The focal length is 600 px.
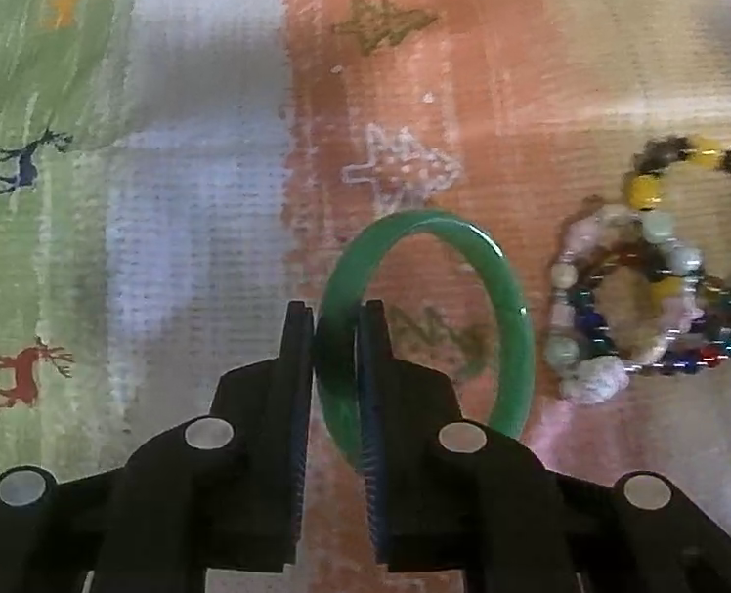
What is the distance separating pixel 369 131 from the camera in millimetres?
213

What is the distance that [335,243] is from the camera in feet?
0.666

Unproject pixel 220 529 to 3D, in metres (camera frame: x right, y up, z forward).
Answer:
(-0.017, -0.029, 0.069)

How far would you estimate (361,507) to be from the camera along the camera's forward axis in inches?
7.06

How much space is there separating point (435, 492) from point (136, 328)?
5.68 inches

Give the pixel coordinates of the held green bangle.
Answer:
[504,303]

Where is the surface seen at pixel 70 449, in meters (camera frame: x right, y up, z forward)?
(-0.096, -0.055, 0.180)

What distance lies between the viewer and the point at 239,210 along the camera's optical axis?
0.203m

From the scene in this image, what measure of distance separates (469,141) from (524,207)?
0.032 m

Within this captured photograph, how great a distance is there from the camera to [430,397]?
0.094 m

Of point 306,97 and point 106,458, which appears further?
point 306,97

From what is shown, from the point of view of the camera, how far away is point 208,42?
0.218 metres

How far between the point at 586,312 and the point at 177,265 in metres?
0.141

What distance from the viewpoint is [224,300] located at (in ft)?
0.641

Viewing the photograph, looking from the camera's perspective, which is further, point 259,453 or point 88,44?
point 88,44

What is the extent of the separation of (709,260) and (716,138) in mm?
54

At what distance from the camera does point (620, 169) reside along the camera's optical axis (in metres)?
0.211

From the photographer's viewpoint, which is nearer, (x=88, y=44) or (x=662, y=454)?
(x=662, y=454)
